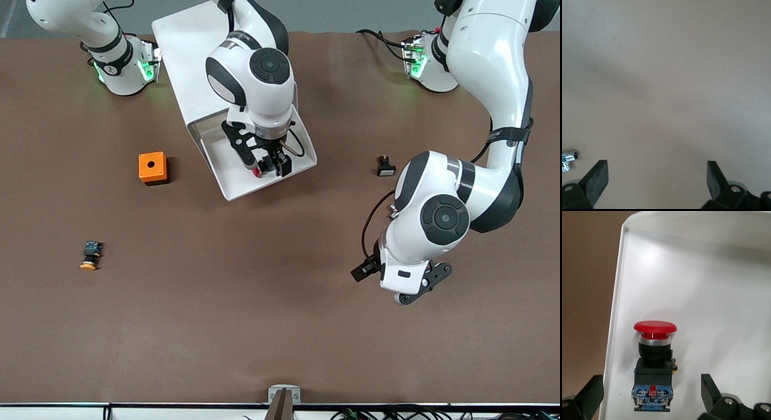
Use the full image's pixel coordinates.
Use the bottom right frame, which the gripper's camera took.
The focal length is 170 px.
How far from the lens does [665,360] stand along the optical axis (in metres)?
0.149

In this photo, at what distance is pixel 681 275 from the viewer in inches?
6.64

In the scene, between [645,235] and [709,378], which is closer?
[709,378]

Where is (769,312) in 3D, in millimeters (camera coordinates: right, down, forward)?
(107, -3, 175)

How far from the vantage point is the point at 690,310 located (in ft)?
0.563

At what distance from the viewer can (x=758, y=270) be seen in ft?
0.563

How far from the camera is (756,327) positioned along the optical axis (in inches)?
6.91

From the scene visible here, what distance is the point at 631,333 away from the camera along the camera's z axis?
167 millimetres

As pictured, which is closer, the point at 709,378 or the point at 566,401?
the point at 566,401

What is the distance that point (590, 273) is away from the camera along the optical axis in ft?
1.022

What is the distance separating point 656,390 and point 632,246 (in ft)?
0.443

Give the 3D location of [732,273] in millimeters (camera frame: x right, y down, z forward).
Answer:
(67, -43, 171)

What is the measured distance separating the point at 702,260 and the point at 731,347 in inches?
3.69

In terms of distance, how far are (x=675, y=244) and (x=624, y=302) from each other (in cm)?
7.6

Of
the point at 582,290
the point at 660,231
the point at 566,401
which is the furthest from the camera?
the point at 582,290

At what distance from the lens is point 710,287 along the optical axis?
0.562 feet

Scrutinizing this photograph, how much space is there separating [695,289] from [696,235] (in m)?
0.051
